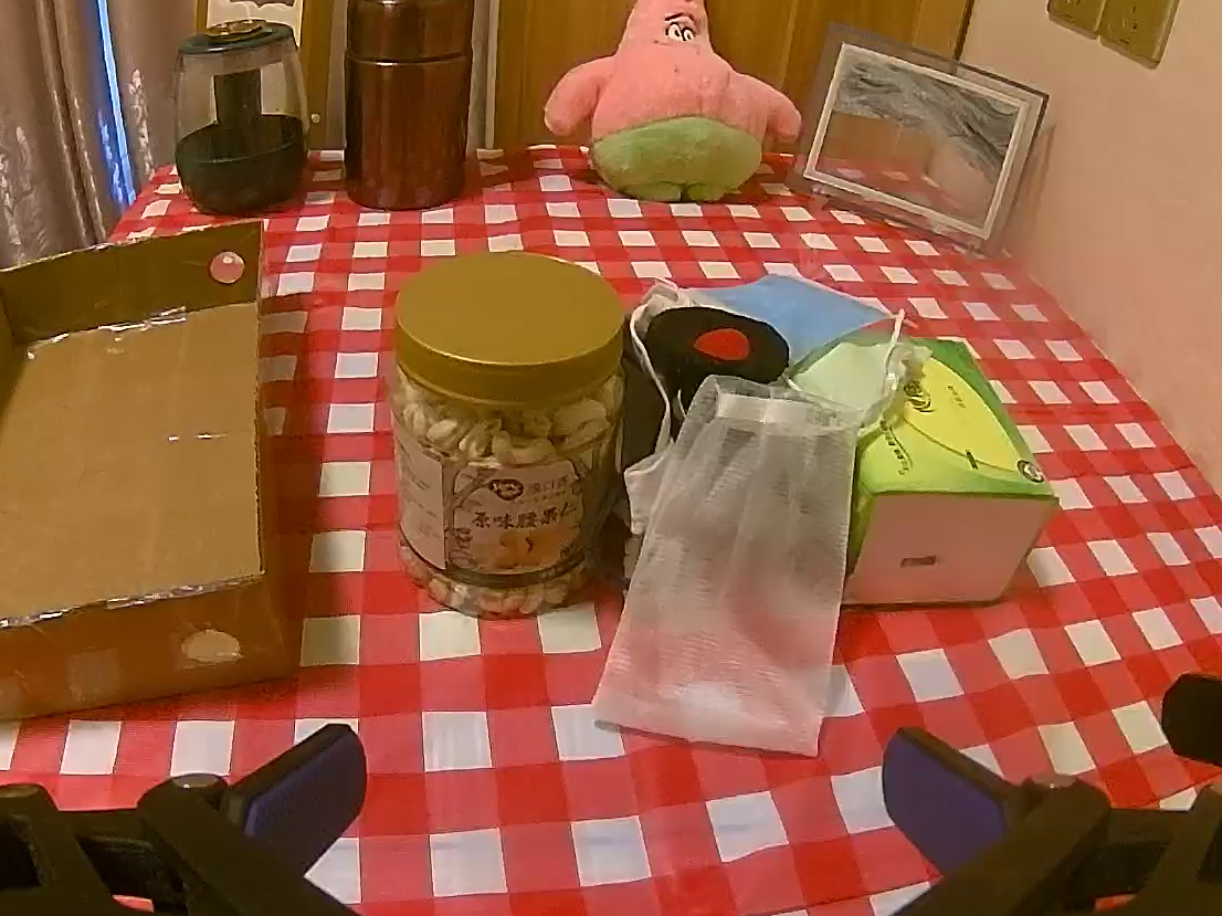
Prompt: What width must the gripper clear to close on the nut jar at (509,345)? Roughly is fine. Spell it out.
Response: Nine centimetres.

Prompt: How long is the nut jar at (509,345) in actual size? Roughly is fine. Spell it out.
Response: Sixteen centimetres.

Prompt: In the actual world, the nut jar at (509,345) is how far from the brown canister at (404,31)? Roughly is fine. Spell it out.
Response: Forty-five centimetres.

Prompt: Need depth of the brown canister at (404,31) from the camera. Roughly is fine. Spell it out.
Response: Fifty-six centimetres.

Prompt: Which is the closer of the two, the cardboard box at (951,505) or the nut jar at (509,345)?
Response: The nut jar.

